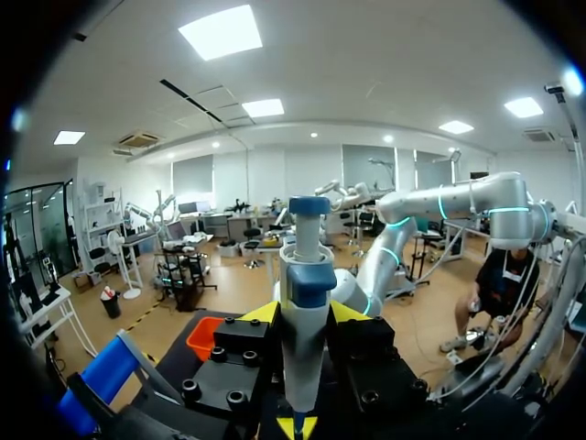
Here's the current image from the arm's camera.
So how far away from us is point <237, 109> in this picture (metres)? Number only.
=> 2.53
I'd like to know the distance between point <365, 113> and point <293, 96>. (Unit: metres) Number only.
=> 1.38
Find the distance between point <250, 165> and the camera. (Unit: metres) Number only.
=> 4.97
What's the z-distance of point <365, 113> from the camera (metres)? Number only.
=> 2.87
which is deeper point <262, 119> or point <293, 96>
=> point <262, 119>
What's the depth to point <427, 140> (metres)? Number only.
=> 3.69
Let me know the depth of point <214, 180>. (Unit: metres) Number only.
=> 5.02
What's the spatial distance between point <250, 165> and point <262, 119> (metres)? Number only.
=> 1.95
